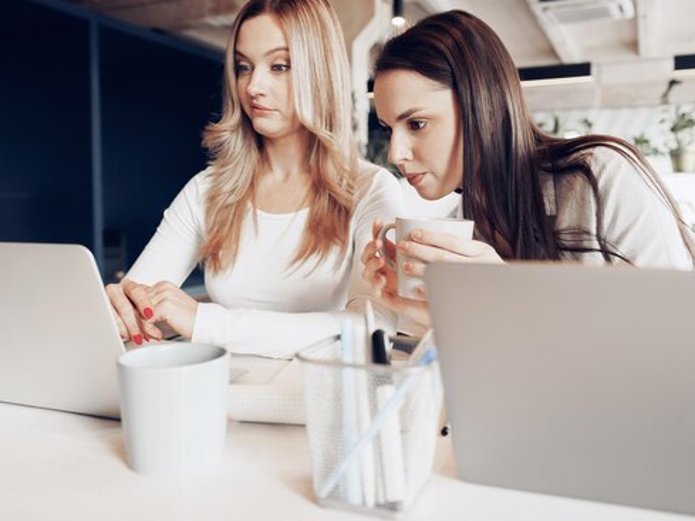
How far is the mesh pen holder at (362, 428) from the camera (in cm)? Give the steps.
Opposite edges: (338, 338), (338, 506)
Real size across the line of sight: about 14.5 cm
Size in the image = 506 - 338 = 168 px
Focal length: about 650 px
Distance = focal length * real size / size in the image = 650 * 14.5 / 168 = 56.1 cm
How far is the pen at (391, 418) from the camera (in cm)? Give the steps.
Opposite edges: (382, 330), (394, 505)
Real size across the line of sight: about 15.0 cm
Size in the image = sqrt((394 - 382)^2 + (505 - 330)^2) = 175 px
Distance = focal length * real size / size in the image = 650 * 15.0 / 175 = 55.7 cm
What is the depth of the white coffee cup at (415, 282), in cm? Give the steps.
Opposite edges: (379, 236), (473, 236)
Real size across the line of sight: about 12.1 cm
Size in the image = 473 - 379 = 94 px
Distance = focal length * real size / size in the image = 650 * 12.1 / 94 = 83.7 cm
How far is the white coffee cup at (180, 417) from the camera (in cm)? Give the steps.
Opposite edges: (173, 341), (173, 476)
Real size across the line of sight: about 12.9 cm
Size in the image = 476 - 341 = 135 px
Distance = focal length * real size / size in the image = 650 * 12.9 / 135 = 62.1 cm
